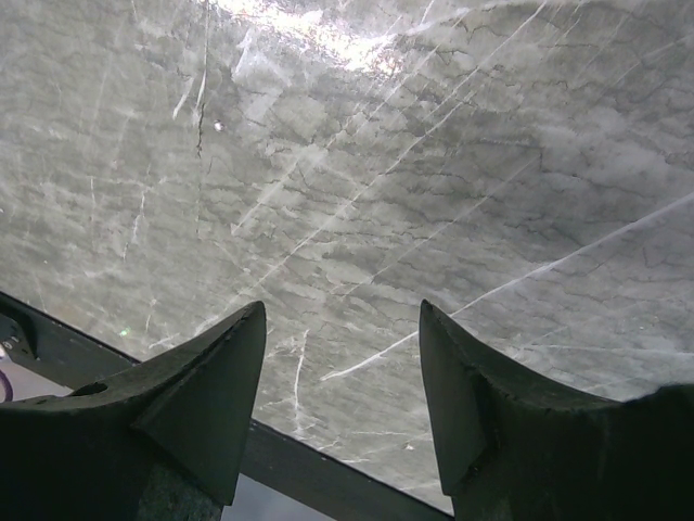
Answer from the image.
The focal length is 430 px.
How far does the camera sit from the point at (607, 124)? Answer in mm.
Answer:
136
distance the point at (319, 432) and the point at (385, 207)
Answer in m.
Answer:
0.222
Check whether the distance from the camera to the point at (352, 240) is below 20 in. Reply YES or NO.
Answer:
YES
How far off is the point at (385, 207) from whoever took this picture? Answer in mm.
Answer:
184
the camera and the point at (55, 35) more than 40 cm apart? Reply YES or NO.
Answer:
NO
